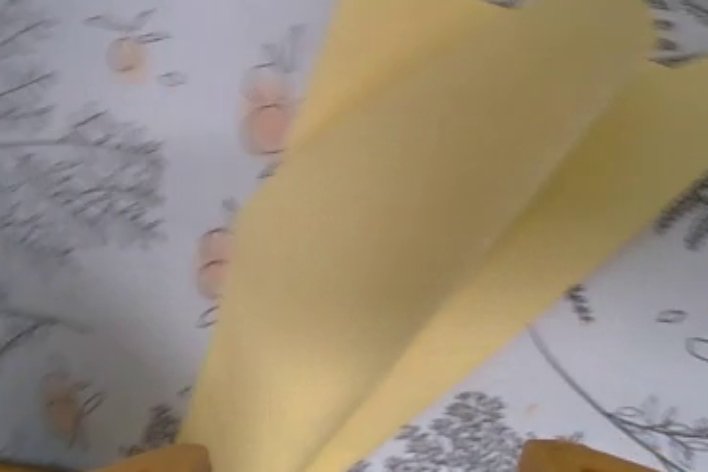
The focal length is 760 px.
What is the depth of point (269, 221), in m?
0.167
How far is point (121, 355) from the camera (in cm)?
18.6
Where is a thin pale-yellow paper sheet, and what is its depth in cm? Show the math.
Pixel: (482, 148)
Endpoints: (310, 89), (513, 334)
Apparent size = √((513 − 310)² + (334 − 89)²) = 318 px
Real size ≈ 6.7 cm
Distance from the camera = focal length × real size / apparent size = 760 × 6.7 / 318 = 16.0 cm
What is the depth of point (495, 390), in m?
0.153
